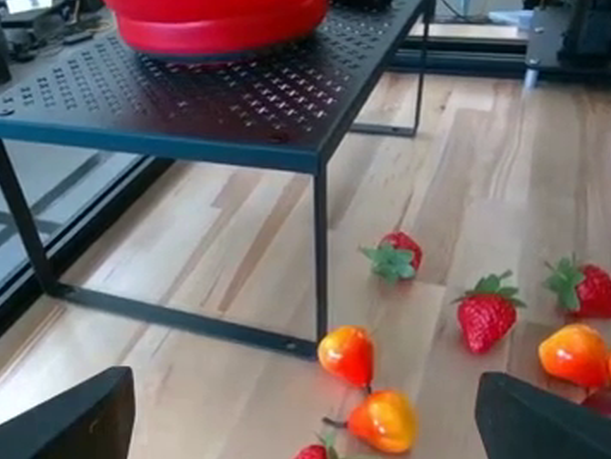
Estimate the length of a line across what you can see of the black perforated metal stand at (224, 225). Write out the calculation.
Real size ~ 17.3 cm
Edge pixels: (202, 66), (241, 342)
Size in the image = sqrt((241 - 202)**2 + (342 - 66)**2) = 279 px
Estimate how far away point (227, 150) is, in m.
0.27
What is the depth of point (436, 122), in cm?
55.9
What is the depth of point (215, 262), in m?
0.42
